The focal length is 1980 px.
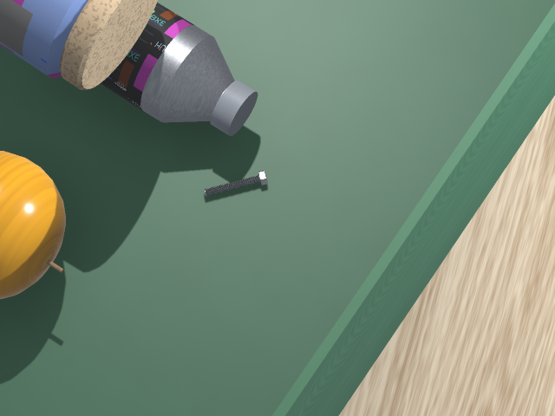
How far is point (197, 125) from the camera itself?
1176 millimetres

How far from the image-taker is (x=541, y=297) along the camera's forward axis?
1139mm

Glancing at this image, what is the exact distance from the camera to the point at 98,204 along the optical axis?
3.808ft

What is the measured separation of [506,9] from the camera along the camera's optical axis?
1.197 meters

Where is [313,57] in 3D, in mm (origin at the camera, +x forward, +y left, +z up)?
(1189, -22, 90)

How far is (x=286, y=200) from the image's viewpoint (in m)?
1.159

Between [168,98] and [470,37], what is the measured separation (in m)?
0.192

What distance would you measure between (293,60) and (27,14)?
195mm

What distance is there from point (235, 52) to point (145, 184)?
9.9 centimetres

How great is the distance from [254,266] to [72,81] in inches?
6.19

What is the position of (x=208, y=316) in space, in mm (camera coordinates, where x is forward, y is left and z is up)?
(1136, 40, -62)

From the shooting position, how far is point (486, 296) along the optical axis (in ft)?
3.740

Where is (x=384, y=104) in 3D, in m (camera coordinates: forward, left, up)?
(1.178, -0.064, 0.062)

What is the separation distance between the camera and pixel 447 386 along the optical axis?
1123 mm

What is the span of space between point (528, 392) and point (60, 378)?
0.872ft

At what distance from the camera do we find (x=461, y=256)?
45.22 inches

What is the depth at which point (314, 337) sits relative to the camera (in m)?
1.131
